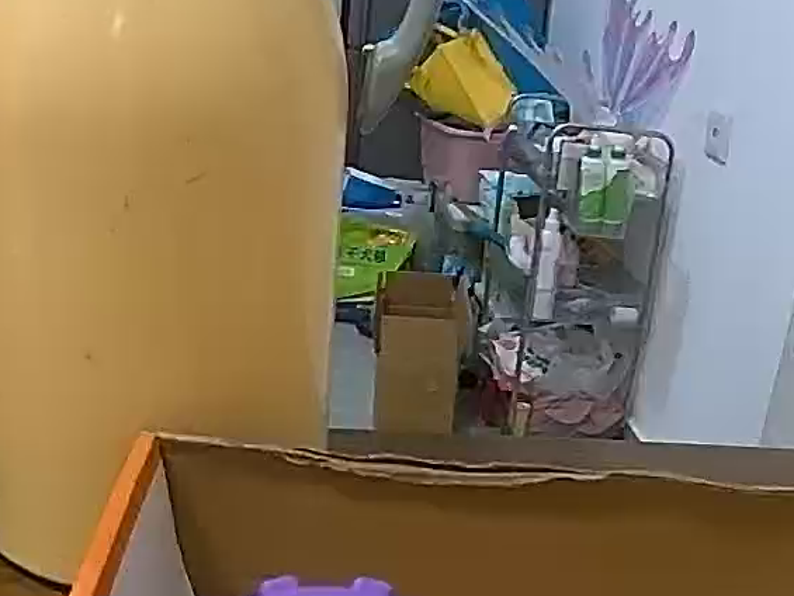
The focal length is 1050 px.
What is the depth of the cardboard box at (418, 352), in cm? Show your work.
Real span: about 17.0 cm
Edge pixels: (375, 352), (461, 352)
Span in pixels = 461 - 375 = 86 px
Distance from the camera = focal length * real span / span in pixels = 1050 * 17.0 / 86 = 207.6 cm
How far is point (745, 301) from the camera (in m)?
1.59
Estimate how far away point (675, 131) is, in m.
1.86
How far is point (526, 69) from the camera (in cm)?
224.4
